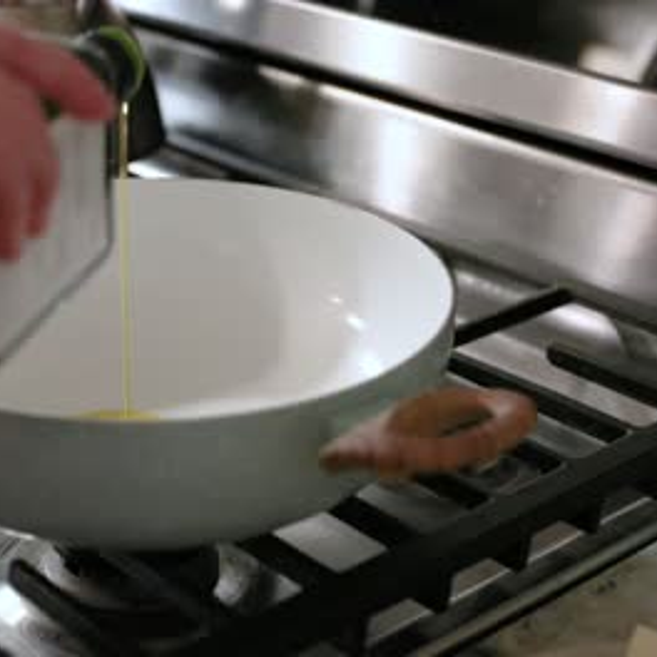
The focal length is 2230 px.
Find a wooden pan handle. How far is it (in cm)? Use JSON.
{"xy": [434, 434], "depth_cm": 89.5}
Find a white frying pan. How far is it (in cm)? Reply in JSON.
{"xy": [220, 379], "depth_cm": 113.8}
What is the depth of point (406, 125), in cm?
134.0
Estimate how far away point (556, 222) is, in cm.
126.6
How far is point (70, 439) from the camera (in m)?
0.879
